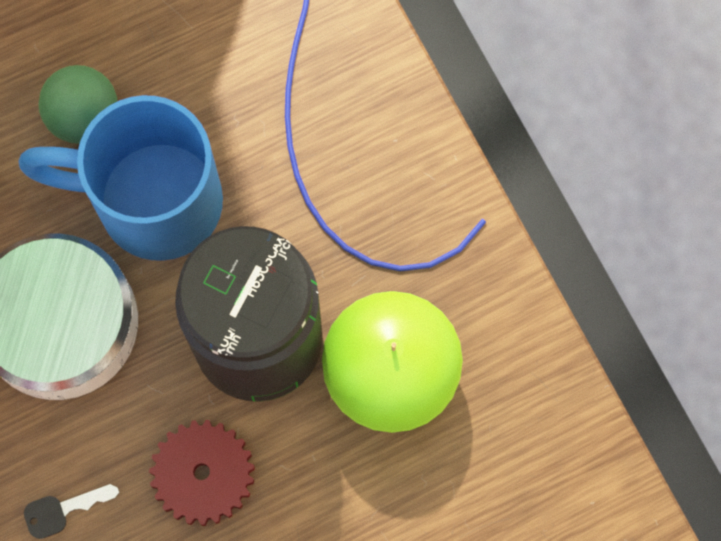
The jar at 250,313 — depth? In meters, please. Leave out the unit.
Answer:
0.79
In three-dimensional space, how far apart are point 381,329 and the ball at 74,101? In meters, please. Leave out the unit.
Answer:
0.21
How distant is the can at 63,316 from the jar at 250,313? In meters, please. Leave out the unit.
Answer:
0.13
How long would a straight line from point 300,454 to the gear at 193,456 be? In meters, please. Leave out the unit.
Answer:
0.06
